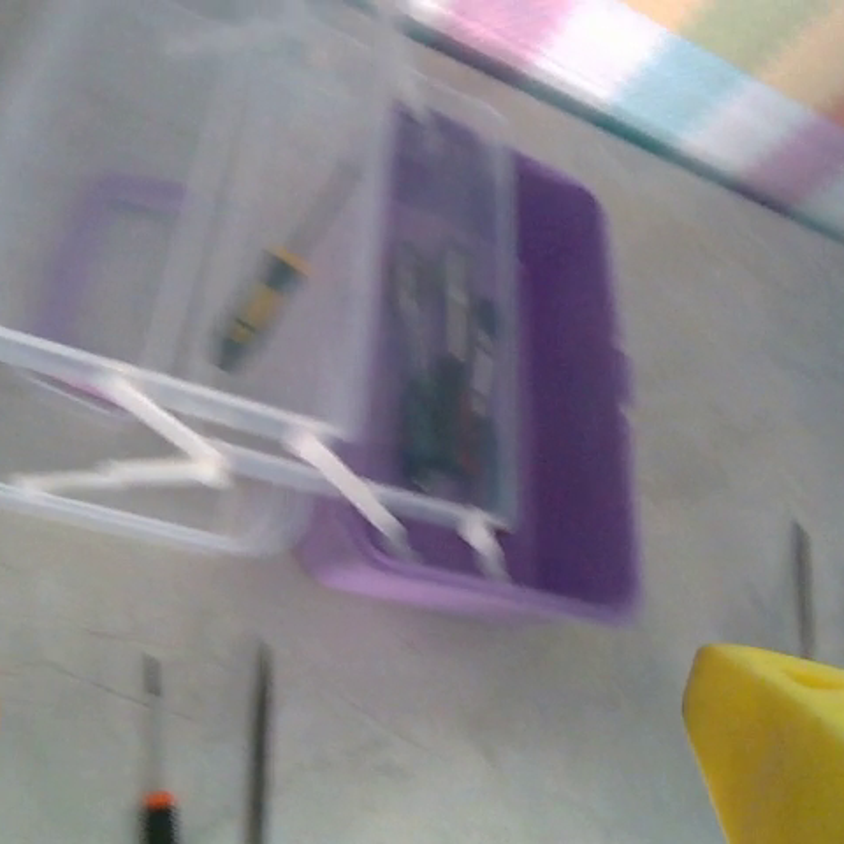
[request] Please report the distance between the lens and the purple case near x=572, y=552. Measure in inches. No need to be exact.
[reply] 14 in.
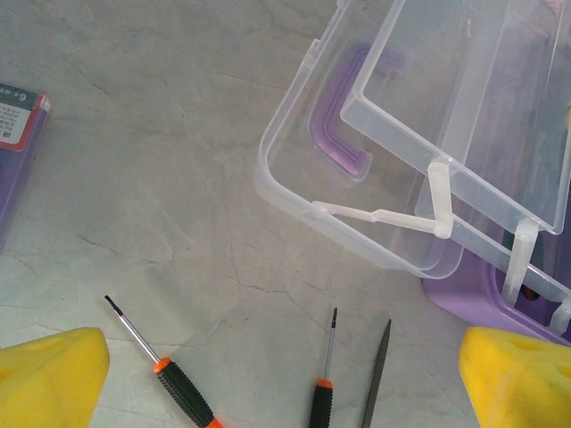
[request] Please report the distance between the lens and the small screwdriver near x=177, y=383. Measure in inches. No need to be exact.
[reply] 8 in.
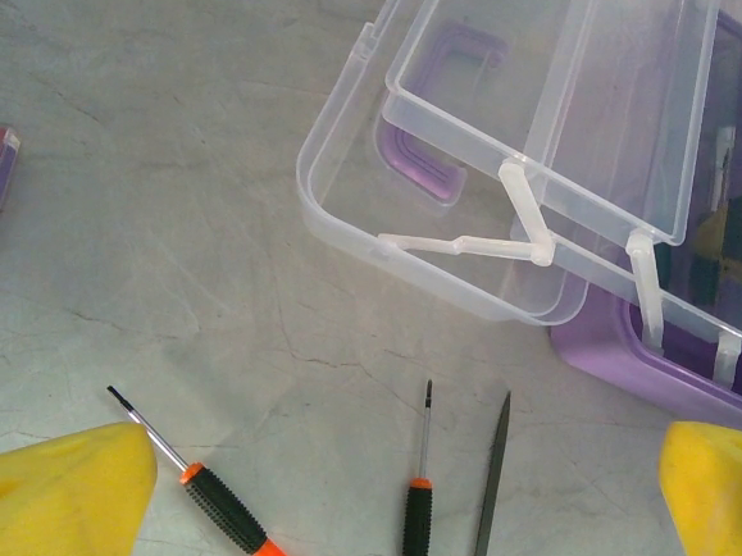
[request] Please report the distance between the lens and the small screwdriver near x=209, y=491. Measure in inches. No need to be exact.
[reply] 9 in.
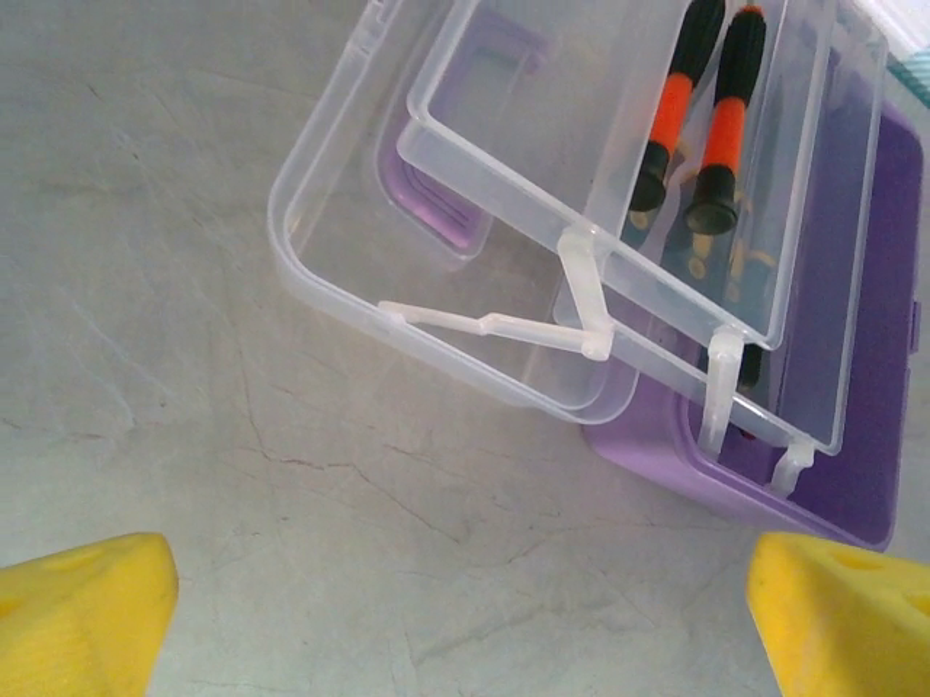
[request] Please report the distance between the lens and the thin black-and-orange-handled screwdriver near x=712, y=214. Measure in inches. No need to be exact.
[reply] 7 in.
